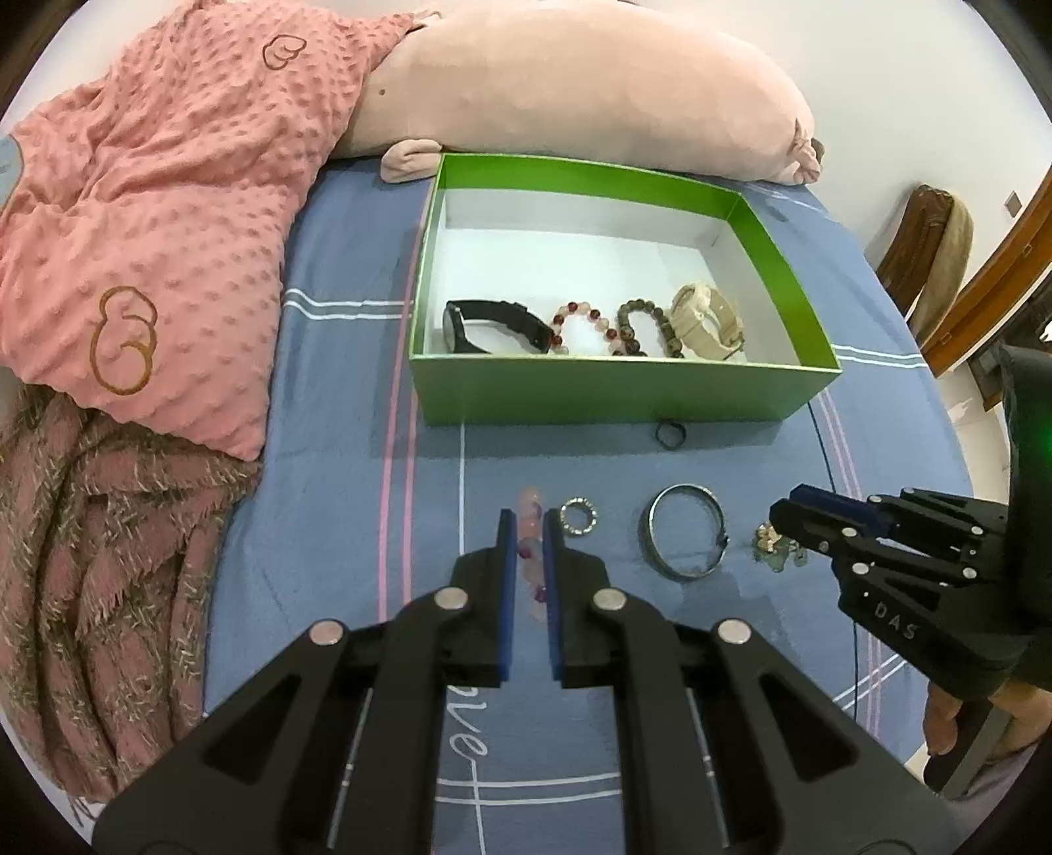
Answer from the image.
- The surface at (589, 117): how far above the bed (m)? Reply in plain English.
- It's 0.075m up.
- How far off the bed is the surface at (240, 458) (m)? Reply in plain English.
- Its height is 0.016m.
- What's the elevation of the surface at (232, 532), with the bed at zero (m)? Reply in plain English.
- It's 0.000m up.
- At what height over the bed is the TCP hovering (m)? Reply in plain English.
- The tips are 0.097m up.
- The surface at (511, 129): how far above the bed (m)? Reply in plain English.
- It's 0.051m up.
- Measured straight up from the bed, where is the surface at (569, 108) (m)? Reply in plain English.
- Its height is 0.081m.
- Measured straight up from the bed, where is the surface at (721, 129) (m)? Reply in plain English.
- It's 0.094m up.
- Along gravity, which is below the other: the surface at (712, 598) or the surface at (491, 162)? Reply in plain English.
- The surface at (712, 598) is lower.
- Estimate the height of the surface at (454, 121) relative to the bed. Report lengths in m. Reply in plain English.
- Its height is 0.057m.
